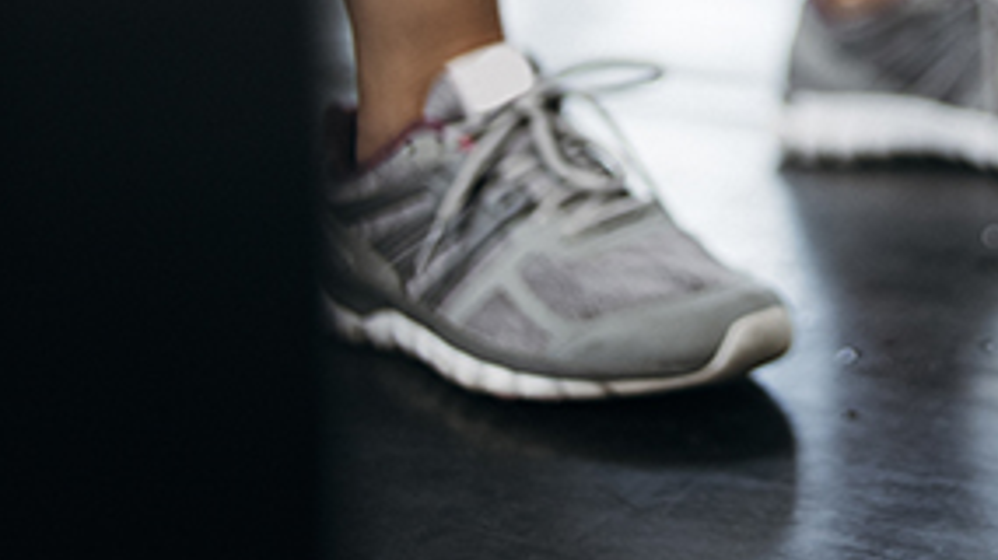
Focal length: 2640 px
Does the gap between the lens and the gray sneaker located at (530,253) exceed 75 in? Return a boolean.
=> false
How far would I have to move to get from the shoe sole located at (513,383) to the surface at (236,222) in a straight line (inches)? Leave out the unit.
=> 18
How far from the camera would you say the shoe sole located at (513,383) is (inches)? Leave out the unit.
=> 43
Assess if the surface at (621,330) is at a larger distance from the camera than the surface at (285,106). Return a boolean.
=> true
